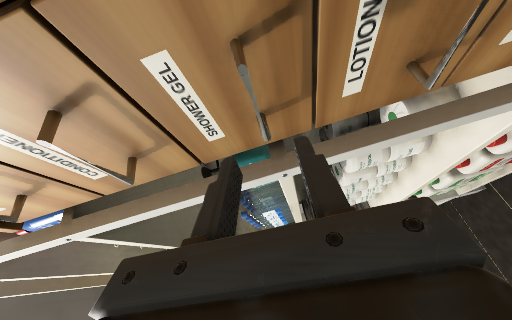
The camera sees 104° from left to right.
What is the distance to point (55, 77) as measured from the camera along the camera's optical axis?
151 mm

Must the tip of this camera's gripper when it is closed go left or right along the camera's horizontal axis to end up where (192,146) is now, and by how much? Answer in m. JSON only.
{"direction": "left", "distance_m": 0.090}

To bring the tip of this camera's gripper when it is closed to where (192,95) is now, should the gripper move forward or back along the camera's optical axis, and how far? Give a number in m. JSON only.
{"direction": "forward", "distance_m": 0.036}

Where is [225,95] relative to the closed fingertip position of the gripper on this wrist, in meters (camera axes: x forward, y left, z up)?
(0.045, 0.038, 0.062)

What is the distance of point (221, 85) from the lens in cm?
18.9

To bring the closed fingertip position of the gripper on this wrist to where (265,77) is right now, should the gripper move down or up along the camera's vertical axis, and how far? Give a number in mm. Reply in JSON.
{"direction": "up", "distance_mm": 77}

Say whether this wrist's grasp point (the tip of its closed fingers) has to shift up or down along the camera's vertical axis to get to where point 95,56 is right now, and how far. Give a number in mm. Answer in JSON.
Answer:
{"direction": "up", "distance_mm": 73}

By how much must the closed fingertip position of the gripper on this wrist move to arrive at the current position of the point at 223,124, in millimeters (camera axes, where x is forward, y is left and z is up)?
(81, 46, 40)

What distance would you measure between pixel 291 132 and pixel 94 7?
0.222 metres

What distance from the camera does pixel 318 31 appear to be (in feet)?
0.539

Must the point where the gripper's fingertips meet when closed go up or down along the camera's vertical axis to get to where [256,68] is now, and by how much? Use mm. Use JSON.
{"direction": "up", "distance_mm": 81}

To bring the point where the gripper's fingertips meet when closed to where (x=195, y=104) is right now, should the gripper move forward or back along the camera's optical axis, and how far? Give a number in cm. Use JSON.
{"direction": "forward", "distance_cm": 4.6}

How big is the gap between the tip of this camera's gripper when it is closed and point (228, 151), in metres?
0.141

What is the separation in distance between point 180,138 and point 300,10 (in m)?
0.175

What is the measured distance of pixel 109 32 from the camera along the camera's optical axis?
13.4 cm

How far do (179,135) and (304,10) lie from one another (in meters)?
0.173

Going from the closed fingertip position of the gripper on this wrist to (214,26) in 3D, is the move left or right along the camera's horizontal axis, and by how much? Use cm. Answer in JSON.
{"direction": "left", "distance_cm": 3.8}

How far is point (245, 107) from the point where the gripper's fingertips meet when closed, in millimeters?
88

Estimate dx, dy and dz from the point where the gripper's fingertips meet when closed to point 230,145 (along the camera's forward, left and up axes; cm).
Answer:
(12.0, 4.3, 1.8)

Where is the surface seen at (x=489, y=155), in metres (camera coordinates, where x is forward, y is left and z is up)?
(0.569, -0.660, 0.013)
